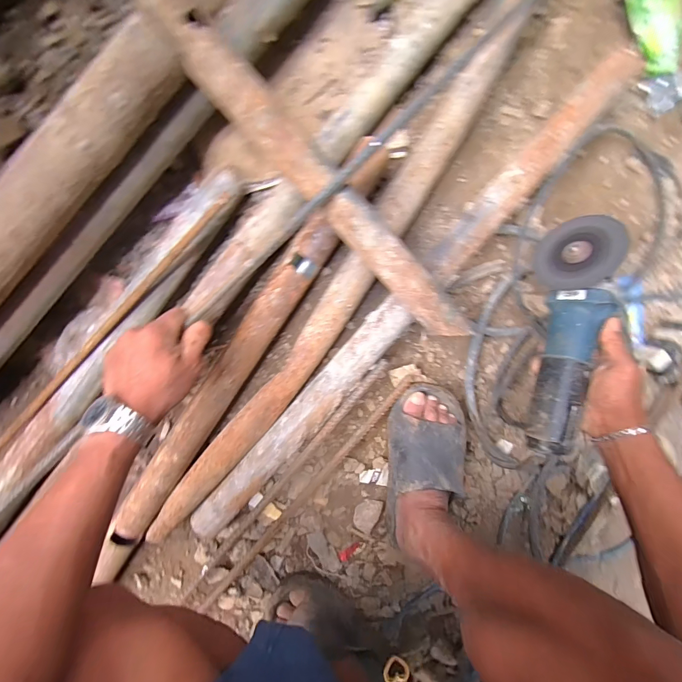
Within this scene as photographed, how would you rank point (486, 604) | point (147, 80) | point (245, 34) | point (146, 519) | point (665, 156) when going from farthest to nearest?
point (665, 156) > point (146, 519) > point (245, 34) > point (147, 80) > point (486, 604)

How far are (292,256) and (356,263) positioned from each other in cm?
8.3

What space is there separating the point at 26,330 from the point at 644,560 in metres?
0.71

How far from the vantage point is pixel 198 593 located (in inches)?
22.03

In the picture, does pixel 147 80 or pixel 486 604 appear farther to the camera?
pixel 147 80

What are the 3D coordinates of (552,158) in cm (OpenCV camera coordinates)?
(27.6, -23.8, 46.2)

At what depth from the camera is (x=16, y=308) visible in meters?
0.39

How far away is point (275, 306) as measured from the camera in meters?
0.46

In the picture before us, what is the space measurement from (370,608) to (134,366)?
551mm

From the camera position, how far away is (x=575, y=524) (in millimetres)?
608

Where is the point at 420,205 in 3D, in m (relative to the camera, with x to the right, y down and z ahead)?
(0.106, -0.181, 0.473)

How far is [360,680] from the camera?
1.630ft

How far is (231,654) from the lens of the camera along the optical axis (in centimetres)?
35.1

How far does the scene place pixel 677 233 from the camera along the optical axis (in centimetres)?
57.6

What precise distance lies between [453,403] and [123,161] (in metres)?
0.51

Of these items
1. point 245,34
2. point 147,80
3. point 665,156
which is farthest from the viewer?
point 665,156

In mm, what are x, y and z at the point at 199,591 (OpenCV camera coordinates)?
(-221, 393, 556)

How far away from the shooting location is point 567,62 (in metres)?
0.52

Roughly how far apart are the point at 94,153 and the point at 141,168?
5.8 centimetres

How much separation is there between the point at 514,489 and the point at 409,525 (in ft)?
0.76

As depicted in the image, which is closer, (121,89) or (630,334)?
(121,89)

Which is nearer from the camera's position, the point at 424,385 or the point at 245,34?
the point at 245,34

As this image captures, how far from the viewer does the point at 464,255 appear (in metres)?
0.48
